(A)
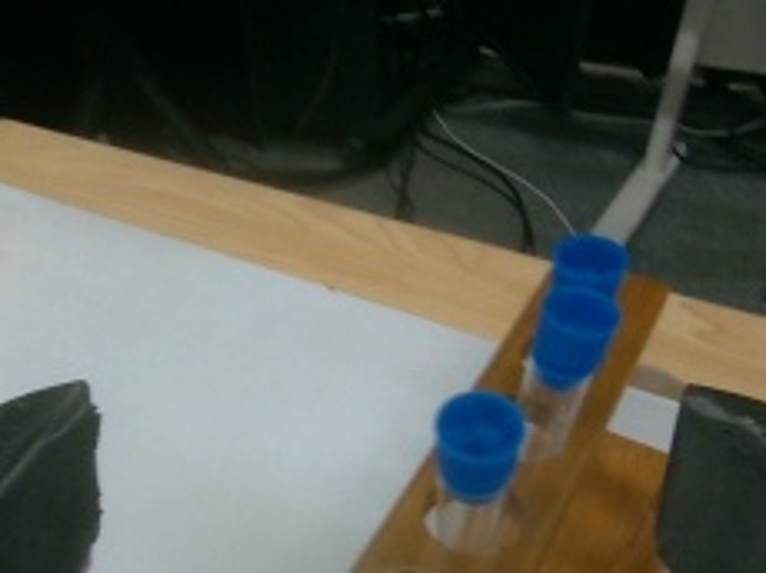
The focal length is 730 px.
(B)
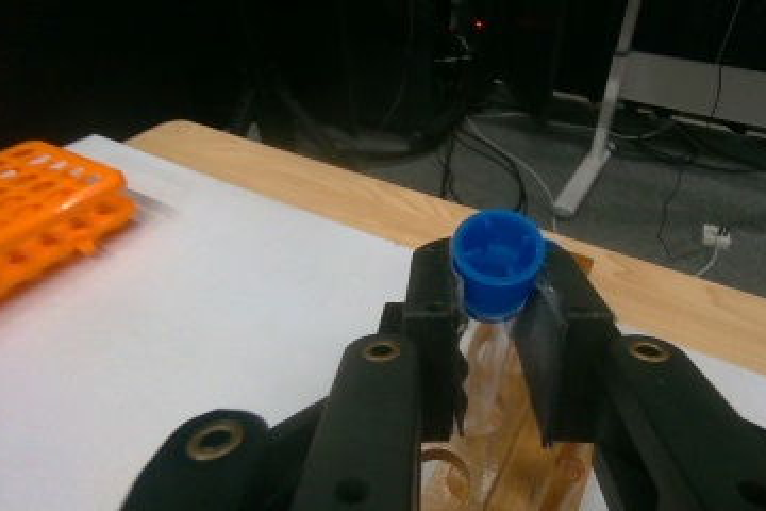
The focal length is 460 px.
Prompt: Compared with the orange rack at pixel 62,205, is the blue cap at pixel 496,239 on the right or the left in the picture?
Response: right

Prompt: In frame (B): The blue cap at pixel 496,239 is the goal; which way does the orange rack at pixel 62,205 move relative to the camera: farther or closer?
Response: closer

